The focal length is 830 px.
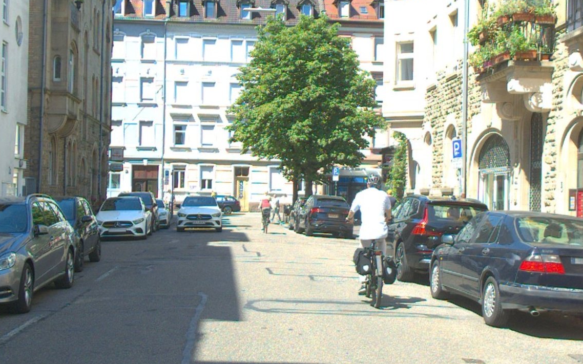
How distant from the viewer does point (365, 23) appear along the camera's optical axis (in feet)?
237

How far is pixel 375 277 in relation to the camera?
464 inches

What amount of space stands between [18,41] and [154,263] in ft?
45.7

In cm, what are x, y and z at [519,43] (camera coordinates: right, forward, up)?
(525, 1922, 304)

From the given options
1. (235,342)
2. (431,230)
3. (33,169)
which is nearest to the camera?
(235,342)

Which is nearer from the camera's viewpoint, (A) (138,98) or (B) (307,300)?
(B) (307,300)

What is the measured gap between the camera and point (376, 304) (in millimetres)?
11899

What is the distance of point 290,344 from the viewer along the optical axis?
27.5ft

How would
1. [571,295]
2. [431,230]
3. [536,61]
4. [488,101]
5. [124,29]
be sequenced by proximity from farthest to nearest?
[124,29] > [488,101] > [536,61] > [431,230] > [571,295]

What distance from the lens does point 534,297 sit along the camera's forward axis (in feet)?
31.8

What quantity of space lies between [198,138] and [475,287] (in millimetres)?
60929

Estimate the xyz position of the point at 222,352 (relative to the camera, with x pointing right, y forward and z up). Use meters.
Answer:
(-0.67, 7.91, -1.56)

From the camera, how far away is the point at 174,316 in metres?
10.3

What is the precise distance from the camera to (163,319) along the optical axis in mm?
10029

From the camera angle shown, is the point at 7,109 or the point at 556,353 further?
the point at 7,109

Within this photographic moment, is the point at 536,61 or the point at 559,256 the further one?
the point at 536,61

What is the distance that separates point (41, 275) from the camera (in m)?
11.3

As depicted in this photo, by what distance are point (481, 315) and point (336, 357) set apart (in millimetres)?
4248

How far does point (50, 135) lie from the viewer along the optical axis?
3462 centimetres

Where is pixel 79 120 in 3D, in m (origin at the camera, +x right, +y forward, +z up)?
(-9.52, 36.84, 2.63)

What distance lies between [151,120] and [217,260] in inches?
2106

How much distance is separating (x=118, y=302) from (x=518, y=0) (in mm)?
14877

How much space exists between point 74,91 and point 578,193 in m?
24.5
